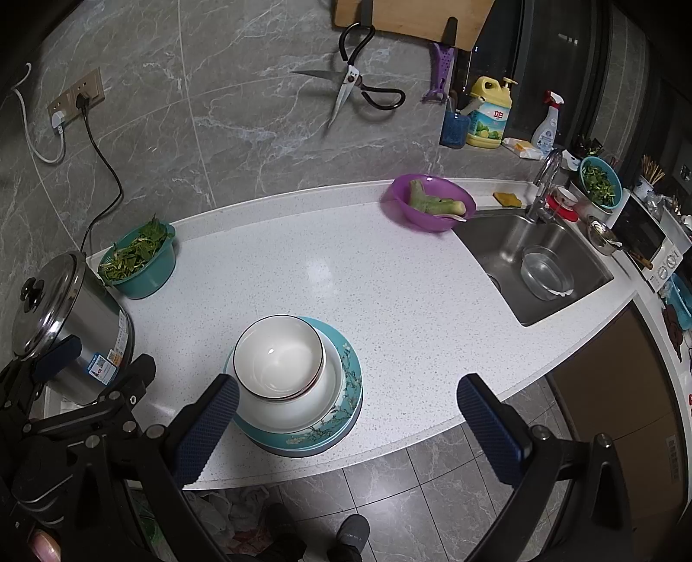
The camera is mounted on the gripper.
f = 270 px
Pixel (542, 273) vs pixel (429, 199), which is nearer the lens? pixel (429, 199)
Pixel (186, 422) vs pixel (221, 480), which is nearer the lens? pixel (186, 422)
Pixel (445, 305) vs pixel (549, 391), which is nearer the lens? pixel (445, 305)
Depth estimate for pixel (470, 437), please. 43.0 inches
How far is it from pixel (429, 199) over to pixel (221, 480)? 29.0 inches
What is the direct line distance between pixel (186, 422) and pixel (549, 391)? 70.7 inches
